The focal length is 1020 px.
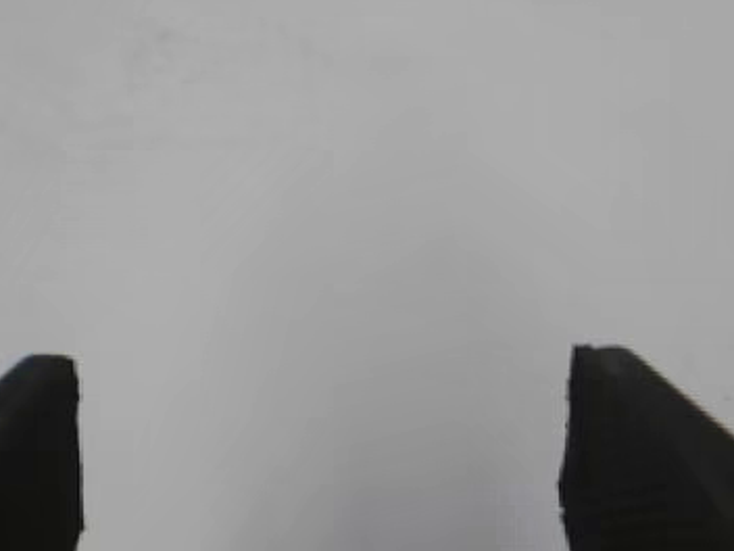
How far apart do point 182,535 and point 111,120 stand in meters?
0.189

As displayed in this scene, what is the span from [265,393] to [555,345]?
0.112m

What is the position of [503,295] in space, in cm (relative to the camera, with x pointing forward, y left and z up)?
(40.8, -5.4, -0.8)

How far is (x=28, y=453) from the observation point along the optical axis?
10.0cm

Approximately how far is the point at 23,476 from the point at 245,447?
0.887ft

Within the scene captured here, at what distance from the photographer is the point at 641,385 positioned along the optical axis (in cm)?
10.8

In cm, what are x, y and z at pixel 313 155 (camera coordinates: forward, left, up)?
(44.1, 2.3, 5.2)

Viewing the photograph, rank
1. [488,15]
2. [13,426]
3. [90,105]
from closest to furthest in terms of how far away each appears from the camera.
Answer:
[13,426] < [90,105] < [488,15]

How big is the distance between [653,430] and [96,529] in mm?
285

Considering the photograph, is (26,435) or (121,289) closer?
(26,435)

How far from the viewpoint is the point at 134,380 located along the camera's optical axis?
0.378m

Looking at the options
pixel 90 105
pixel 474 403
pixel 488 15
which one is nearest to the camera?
pixel 474 403

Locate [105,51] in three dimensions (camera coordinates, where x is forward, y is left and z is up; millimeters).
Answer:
(467, 122, 104)

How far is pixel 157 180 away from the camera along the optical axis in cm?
42.9

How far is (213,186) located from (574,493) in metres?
0.326

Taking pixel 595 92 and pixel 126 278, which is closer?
pixel 126 278

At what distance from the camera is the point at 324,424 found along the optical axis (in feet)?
1.226

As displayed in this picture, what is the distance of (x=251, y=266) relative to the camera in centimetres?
40.8

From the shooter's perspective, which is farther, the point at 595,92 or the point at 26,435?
the point at 595,92

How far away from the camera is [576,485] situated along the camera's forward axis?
0.393 feet

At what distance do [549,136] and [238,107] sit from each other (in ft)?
0.457

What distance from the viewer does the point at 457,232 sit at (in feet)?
1.390

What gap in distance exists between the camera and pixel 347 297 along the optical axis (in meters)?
0.403
